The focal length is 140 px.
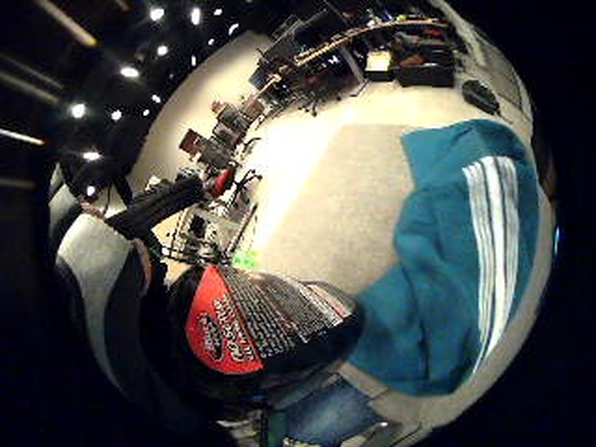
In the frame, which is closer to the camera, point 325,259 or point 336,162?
point 325,259

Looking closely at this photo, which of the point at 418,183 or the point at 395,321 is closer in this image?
the point at 395,321

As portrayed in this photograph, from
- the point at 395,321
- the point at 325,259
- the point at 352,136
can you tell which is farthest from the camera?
the point at 352,136

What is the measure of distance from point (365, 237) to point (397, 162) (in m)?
0.15

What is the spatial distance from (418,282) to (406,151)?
0.697ft

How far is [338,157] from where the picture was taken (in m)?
0.32

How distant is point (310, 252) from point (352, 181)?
0.16 metres

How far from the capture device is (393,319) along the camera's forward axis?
0.12 m

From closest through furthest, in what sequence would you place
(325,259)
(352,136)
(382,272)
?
(382,272)
(325,259)
(352,136)

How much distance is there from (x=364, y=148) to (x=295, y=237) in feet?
0.82

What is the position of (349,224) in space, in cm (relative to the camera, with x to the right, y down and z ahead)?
(8.0, 1.5, 23.3)

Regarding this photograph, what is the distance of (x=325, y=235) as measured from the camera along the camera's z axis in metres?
0.26

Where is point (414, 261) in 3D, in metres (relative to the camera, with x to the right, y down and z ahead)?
(0.125, 0.052, 0.125)

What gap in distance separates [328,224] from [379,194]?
0.10 meters

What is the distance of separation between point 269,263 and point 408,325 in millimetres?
302

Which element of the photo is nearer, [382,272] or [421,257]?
[421,257]

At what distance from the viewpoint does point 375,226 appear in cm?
20.1

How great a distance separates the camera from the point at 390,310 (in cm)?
12.9

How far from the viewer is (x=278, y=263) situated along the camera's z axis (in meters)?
0.31

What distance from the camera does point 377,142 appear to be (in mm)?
257

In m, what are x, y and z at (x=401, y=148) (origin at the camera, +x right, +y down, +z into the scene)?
(0.187, -0.128, 0.214)

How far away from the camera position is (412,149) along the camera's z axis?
190 millimetres

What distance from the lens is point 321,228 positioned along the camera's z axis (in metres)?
0.27
